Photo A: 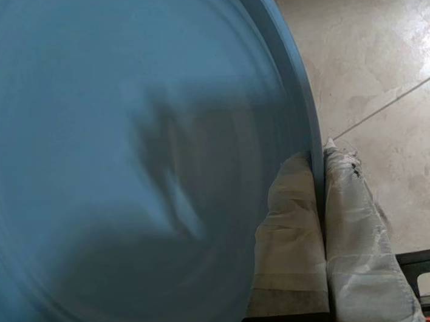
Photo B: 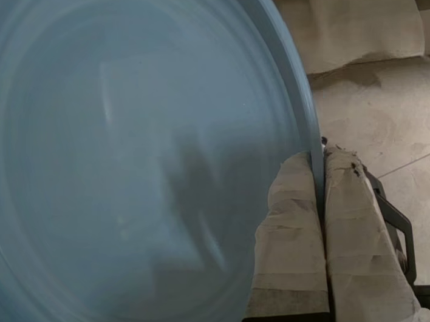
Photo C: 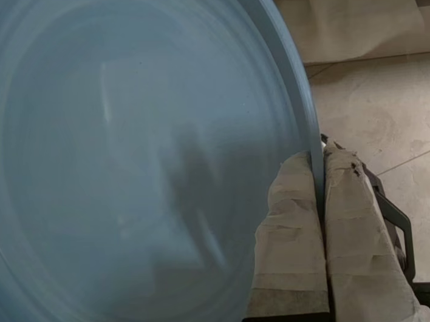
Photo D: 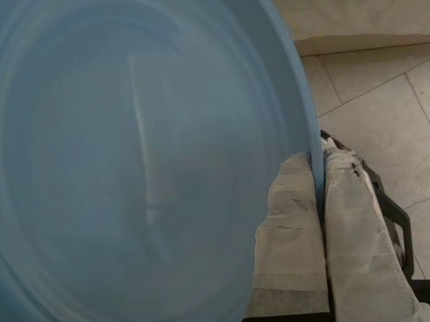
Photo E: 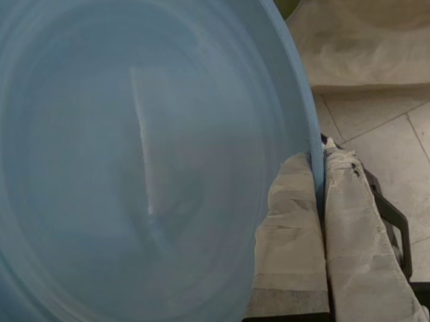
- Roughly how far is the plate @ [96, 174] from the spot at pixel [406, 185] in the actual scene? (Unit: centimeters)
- 96.2 cm
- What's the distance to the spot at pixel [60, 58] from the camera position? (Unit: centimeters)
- 18.3 cm
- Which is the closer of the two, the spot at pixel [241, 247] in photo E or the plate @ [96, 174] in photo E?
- The spot at pixel [241, 247] in photo E
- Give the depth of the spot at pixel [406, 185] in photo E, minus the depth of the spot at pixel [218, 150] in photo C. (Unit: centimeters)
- 80.4 cm
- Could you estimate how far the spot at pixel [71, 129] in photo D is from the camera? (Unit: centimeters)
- 19.3 cm
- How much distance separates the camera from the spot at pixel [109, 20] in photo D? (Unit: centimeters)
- 17.0 cm
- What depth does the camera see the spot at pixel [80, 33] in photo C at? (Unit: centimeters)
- 17.3 cm
